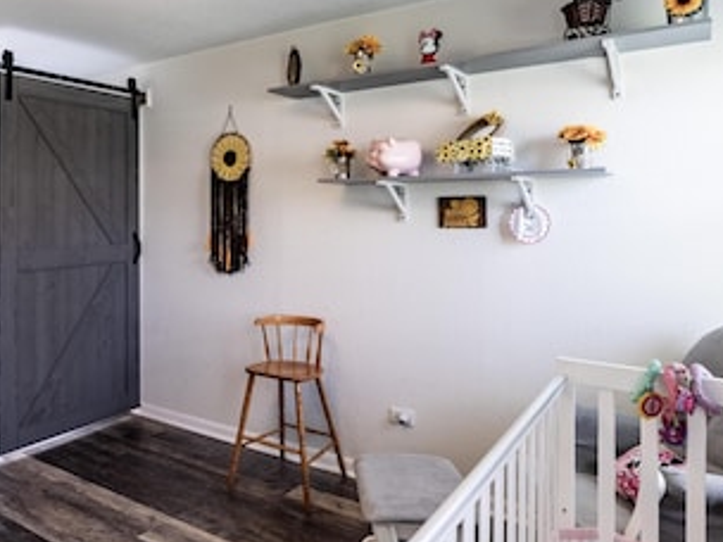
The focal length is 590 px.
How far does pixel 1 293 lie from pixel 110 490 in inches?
48.0

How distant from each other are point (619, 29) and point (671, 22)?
10.8 inches

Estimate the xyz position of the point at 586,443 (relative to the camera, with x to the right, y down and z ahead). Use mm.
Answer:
(736, 591, 2399)

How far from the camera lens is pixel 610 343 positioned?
2758mm

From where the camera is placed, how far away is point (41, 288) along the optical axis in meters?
3.20

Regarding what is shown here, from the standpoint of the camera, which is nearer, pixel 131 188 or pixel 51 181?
pixel 51 181

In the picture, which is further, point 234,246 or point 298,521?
point 234,246

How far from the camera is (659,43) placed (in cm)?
254

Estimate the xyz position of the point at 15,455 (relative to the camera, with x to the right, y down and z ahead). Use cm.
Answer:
(-198, 106, 311)

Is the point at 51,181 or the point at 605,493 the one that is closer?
the point at 605,493

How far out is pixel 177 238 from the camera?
12.4ft

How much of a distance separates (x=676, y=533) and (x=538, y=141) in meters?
1.54

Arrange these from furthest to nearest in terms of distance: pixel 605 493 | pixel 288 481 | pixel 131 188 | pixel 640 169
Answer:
pixel 131 188, pixel 288 481, pixel 640 169, pixel 605 493

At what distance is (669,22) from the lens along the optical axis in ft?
7.78

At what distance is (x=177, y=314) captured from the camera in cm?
380

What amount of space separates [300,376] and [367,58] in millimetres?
1610

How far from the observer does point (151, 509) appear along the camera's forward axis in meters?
2.71

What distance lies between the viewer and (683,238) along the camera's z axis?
2.62m

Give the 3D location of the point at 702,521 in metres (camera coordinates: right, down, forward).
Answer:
(0.75, 0.57, 1.66)

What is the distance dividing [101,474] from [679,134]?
121 inches

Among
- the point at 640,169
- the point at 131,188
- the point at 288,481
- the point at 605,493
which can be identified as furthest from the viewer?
the point at 131,188

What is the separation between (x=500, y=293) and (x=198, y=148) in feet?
6.51

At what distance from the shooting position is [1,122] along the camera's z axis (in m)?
2.88
